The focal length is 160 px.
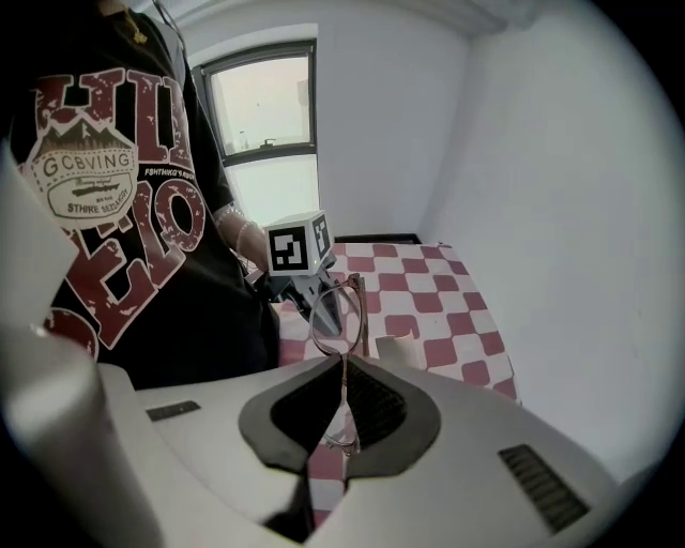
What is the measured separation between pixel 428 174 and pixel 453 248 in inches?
40.15

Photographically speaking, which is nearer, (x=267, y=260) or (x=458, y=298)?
(x=267, y=260)

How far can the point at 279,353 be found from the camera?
12.62 inches

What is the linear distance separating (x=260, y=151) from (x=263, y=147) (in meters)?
0.048

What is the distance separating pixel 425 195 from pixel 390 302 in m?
1.389

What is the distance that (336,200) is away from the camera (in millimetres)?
1307

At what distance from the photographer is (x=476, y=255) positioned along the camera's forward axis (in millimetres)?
930

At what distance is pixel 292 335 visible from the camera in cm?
35.0

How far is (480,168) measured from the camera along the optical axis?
761 mm

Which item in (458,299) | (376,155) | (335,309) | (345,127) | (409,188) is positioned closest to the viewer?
(335,309)

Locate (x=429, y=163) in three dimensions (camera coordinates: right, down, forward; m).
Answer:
(0.712, -0.929, 1.103)

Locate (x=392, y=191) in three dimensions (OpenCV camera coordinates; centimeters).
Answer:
(41.6, -72.5, 128.5)

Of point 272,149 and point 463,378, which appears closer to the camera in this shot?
point 463,378

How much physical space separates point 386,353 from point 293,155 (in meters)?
1.595

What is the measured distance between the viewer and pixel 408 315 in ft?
1.283

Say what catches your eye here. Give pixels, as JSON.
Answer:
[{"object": "glasses", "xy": [339, 311]}]

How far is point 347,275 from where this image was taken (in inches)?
18.40

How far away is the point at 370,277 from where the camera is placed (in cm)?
46.6
